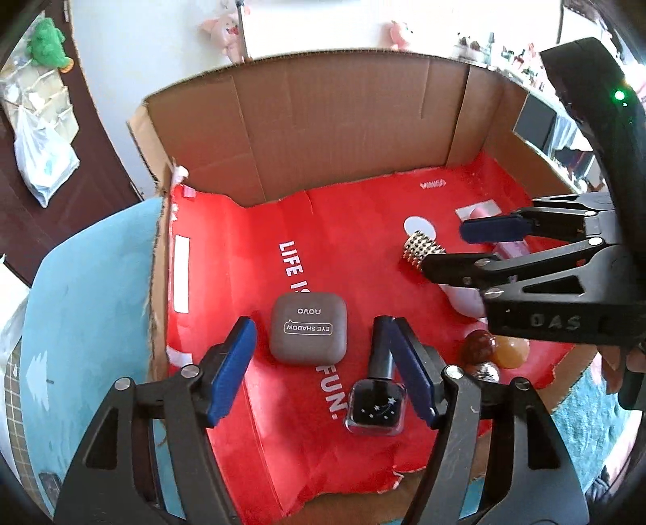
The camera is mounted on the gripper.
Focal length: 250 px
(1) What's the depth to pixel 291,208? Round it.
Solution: Roughly 23 centimeters.
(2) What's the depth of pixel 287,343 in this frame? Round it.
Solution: Roughly 14 centimeters.
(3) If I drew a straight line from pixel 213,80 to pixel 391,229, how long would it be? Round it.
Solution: Roughly 19 centimeters.
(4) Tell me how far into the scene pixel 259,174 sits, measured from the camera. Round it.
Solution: Roughly 21 centimeters.
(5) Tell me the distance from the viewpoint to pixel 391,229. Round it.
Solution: Roughly 21 centimeters.
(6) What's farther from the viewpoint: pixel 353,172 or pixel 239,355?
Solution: Pixel 353,172.
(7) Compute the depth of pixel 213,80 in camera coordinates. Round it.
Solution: Roughly 13 centimeters.
